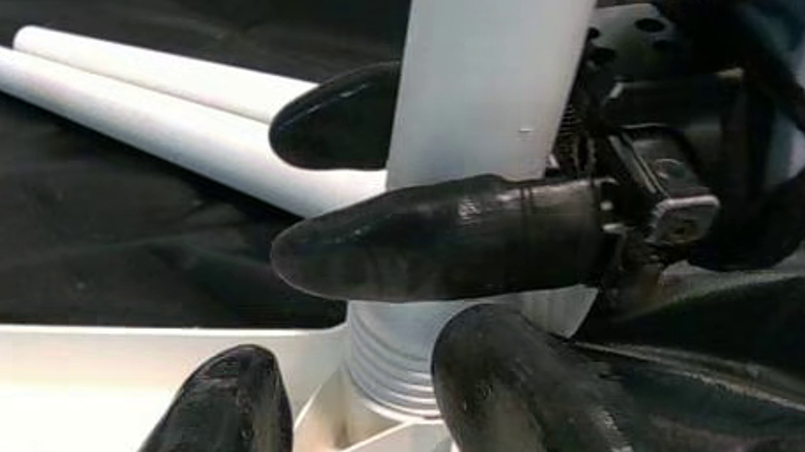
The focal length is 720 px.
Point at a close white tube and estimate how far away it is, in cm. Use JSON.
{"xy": [221, 147], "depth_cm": 30.9}
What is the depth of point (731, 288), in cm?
25.2
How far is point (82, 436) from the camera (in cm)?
21.2
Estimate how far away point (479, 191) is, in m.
0.149
